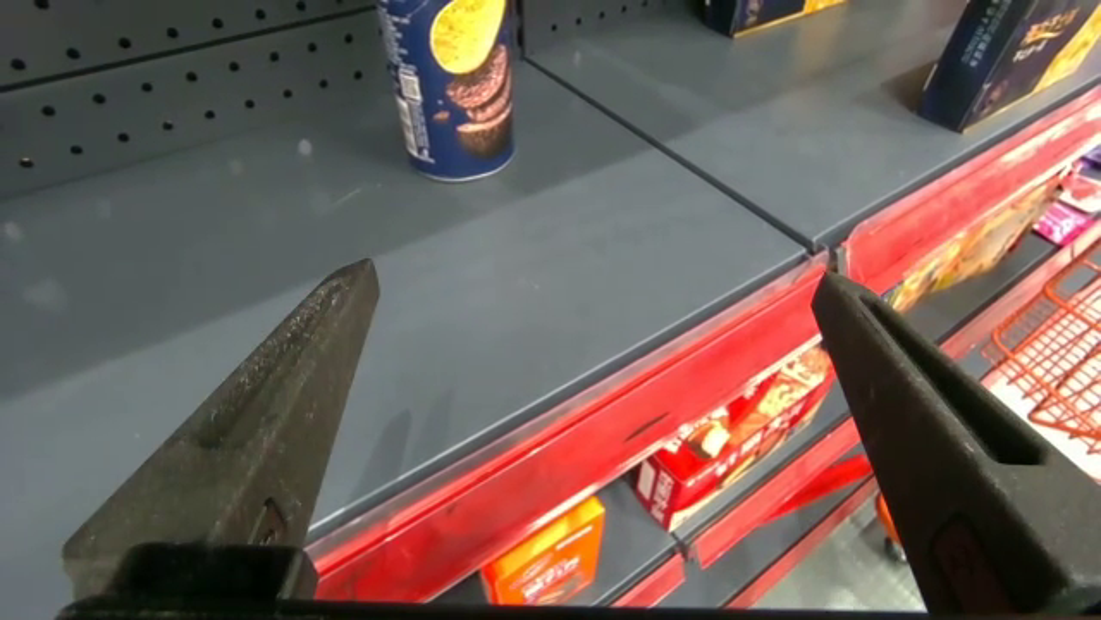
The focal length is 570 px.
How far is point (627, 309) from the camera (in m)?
0.24
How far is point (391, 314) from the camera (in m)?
0.24
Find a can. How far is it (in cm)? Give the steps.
Location: (444, 35)
Opposite edges: (394, 90), (509, 88)
Span in the image = sqrt((509 - 394)^2 + (90 - 88)^2) = 115 px
Actual span ≈ 5.5 cm
Depth = focal length * actual span / span in the image = 570 * 5.5 / 115 = 27.3 cm
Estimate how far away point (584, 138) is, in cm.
32.2
